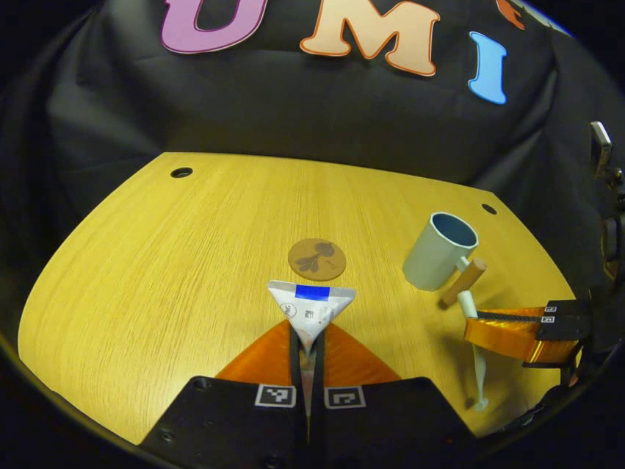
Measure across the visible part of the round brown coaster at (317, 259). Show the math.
True size: about 8.4 cm
Edge pixels: (288, 259), (346, 259)
Apparent size = 346 - 288 = 58 px
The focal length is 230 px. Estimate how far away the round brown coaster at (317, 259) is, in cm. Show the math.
Depth = focal length * true size / apparent size = 230 * 8.4 / 58 = 33.3 cm
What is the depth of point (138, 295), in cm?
22.2
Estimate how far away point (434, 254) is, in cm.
27.2
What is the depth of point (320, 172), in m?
0.580
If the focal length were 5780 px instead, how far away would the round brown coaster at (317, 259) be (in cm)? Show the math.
Depth = focal length * true size / apparent size = 5780 * 8.4 / 58 = 837.1 cm
